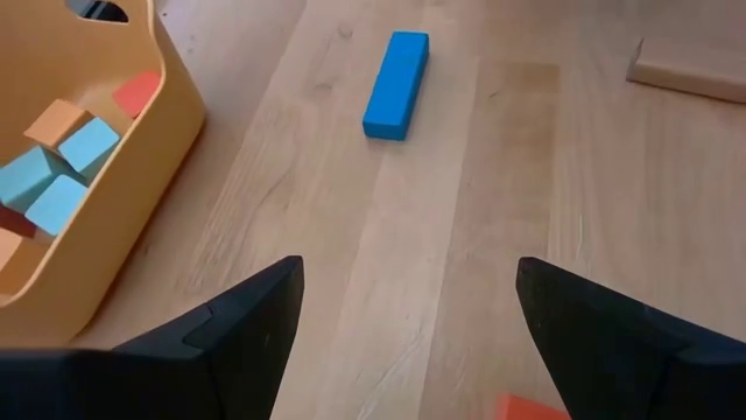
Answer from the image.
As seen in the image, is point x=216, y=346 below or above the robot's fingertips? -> In the image, point x=216, y=346 is below the robot's fingertips.
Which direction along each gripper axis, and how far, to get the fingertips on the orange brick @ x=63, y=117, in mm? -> Shift 206 millimetres to the left, 33 millimetres up and 142 millimetres forward.
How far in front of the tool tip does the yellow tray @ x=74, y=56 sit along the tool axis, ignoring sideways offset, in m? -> Around 0.183 metres to go.
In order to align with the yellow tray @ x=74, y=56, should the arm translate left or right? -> Left!
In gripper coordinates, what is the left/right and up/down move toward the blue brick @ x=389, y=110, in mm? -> Aligning the claw with the blue brick @ x=389, y=110 in the gripper frame takes 3 millimetres to the left and 37 millimetres up.
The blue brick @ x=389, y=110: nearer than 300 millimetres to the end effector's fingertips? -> yes
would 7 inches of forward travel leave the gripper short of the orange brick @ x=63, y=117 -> no
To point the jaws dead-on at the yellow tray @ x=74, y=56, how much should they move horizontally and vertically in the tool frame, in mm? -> In the gripper frame, pointing the fingers straight at the yellow tray @ x=74, y=56 calls for a shift of 220 millimetres to the left and 69 millimetres up.
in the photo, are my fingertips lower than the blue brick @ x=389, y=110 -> Yes.
